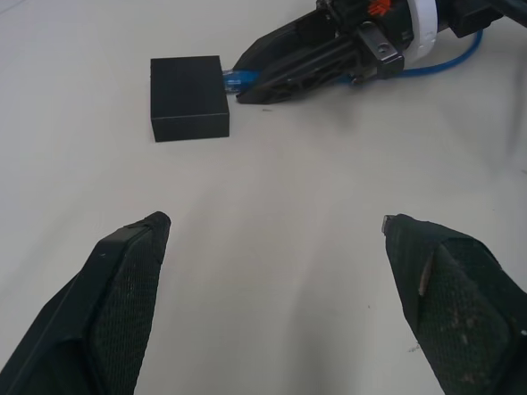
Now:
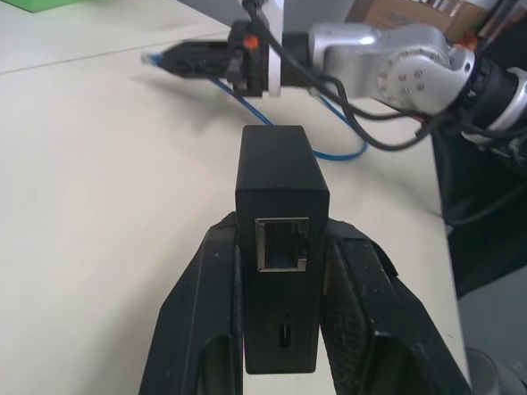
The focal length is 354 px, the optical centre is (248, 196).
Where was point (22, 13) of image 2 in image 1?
out of view
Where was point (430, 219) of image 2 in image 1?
out of view
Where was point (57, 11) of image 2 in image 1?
out of view
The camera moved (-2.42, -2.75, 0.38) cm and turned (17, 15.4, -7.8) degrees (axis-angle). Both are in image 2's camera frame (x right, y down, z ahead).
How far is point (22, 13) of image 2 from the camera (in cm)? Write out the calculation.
Match in image 1: out of view, so can't triangulate
Depth by eye ≈ 38.5 cm
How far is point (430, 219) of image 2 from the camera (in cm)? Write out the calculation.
Match in image 1: out of view, so can't triangulate
Depth by eye ≈ 34.7 cm
